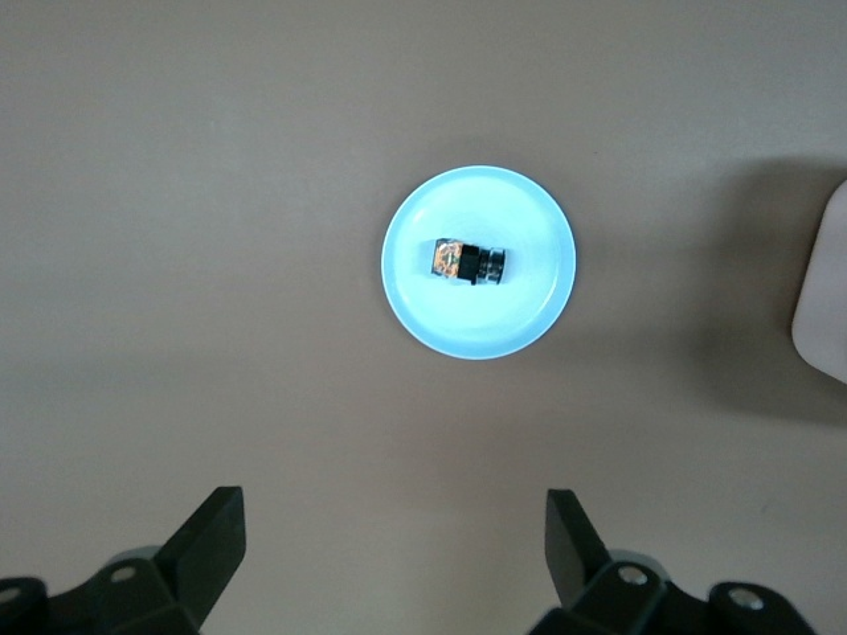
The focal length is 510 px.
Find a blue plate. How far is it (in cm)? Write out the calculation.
Location: (483, 205)
Opposite edges: (381, 263), (575, 263)
Apparent span = 575 - 381 = 194 px
Real span ≈ 18.6 cm
Distance from the camera = focal length * real span / apparent span = 510 * 18.6 / 194 = 48.9 cm
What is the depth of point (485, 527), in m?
0.570
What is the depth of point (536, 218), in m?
0.491
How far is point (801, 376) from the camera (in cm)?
51.9
